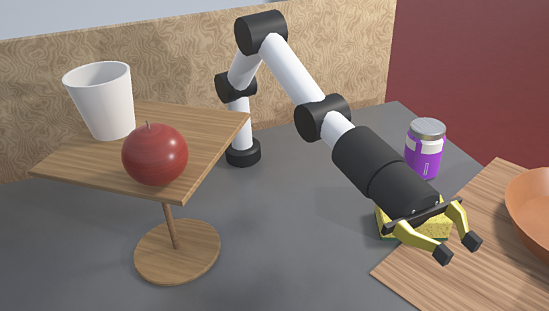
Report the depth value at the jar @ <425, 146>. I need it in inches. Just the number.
27.8

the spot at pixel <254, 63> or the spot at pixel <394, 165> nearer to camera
spot at pixel <394, 165>

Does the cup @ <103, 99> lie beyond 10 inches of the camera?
yes

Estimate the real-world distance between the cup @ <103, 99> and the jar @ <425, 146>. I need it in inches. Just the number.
20.5

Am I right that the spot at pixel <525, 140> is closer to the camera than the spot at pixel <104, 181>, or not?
no

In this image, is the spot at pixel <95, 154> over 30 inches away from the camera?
no

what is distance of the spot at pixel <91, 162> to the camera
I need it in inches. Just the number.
19.0

